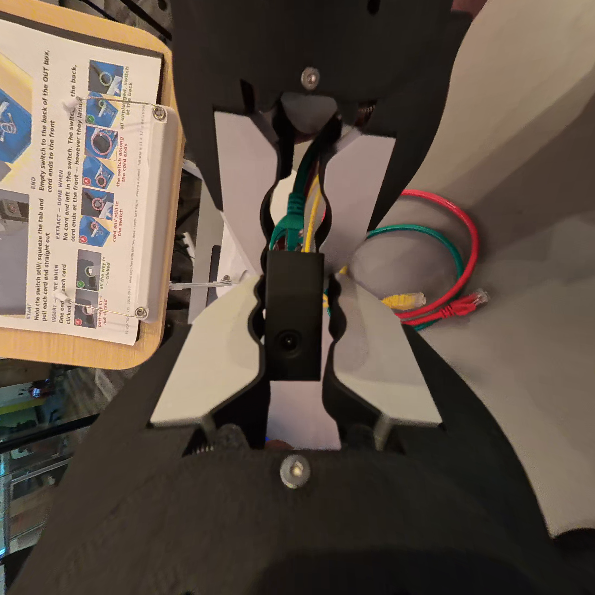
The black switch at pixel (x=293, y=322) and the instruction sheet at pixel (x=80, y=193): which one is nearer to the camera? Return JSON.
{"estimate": "black switch"}

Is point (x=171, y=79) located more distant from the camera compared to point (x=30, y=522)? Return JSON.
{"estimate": false}

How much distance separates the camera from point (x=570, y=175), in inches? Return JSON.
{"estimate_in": 7.5}

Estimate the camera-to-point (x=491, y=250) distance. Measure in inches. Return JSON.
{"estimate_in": 8.7}

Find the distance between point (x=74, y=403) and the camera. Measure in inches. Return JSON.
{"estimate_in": 169.5}

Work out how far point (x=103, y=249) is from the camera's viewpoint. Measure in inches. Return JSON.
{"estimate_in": 10.1}

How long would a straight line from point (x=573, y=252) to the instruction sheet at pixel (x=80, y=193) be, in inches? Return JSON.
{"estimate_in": 17.1}

